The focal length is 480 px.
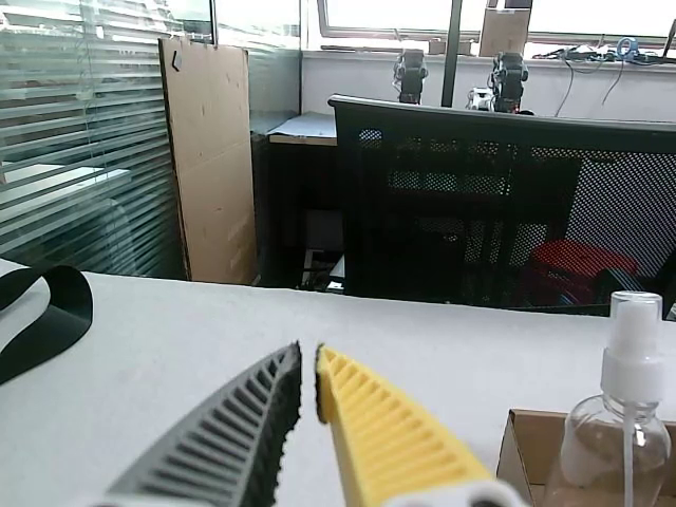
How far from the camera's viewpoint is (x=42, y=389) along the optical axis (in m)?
0.367

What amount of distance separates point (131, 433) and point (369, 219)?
1.555 feet

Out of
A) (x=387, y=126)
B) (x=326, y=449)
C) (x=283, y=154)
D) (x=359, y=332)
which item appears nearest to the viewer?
(x=326, y=449)

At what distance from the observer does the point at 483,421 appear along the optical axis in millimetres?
357

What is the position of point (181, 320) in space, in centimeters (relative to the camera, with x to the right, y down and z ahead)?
(-14.4, 6.8, 46.1)

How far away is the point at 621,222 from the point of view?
0.672 meters

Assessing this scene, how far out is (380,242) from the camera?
0.745 m

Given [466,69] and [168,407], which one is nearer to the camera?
[168,407]

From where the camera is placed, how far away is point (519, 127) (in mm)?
636

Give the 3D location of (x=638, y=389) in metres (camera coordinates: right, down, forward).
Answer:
(0.113, 0.051, 0.175)

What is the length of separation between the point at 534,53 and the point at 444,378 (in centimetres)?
181.4

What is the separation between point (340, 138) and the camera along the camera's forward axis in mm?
684

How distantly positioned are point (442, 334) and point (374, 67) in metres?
1.616

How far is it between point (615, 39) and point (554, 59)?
0.731ft

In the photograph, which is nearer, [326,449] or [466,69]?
[326,449]

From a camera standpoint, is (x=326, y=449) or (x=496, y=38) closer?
(x=326, y=449)

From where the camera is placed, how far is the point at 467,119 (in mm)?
643

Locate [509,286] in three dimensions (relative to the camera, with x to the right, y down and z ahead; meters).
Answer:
(0.278, 0.057, 0.743)

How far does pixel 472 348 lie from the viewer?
439mm

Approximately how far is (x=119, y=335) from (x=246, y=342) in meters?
0.114

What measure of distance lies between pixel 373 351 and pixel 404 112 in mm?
364

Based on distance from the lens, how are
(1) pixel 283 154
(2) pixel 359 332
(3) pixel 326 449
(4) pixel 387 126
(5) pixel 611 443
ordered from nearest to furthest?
(5) pixel 611 443 < (3) pixel 326 449 < (2) pixel 359 332 < (4) pixel 387 126 < (1) pixel 283 154

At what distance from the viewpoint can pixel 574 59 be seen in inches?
70.86
